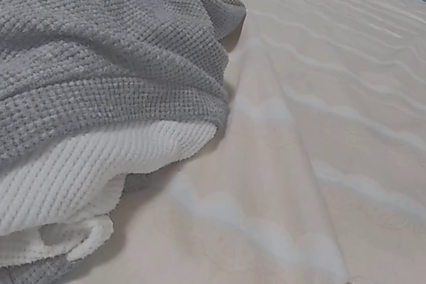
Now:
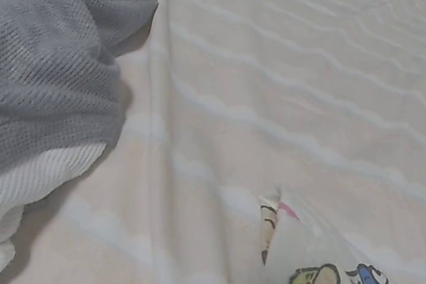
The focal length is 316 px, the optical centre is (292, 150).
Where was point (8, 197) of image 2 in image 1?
[120, 158]
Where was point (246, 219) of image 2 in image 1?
[382, 206]
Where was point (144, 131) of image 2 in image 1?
[256, 119]
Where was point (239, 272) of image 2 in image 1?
[386, 262]
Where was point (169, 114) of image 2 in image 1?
[279, 105]
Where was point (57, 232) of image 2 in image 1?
[169, 216]
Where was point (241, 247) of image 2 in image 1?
[380, 236]
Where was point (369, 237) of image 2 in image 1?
out of view
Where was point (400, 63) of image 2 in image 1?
out of view
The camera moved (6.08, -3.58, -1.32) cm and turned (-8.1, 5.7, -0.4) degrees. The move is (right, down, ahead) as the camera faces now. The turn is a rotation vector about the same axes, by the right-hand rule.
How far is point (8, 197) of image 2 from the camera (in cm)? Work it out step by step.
Same point in image 1: (120, 158)
Lens distortion: too large to triangulate
Depth by eye ~ 12.3 cm
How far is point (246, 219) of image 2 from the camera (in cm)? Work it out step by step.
Same point in image 1: (382, 206)
Lens distortion: small
Without the rotation = (382, 206) rotated by (8.1, -5.7, 0.4) degrees = (348, 160)
Disparity in x = 348 - 246 = 102 px
Pixels from centre = 348 - 292 = 56 px
Depth = (focal length * move right - pixels from centre * move ahead) / disparity = (316 * 6.08 - 56 * (-1.32)) / 102 = (1921.28 - (-73.92)) / 102 = 1995.2 / 102 = 19.6 cm
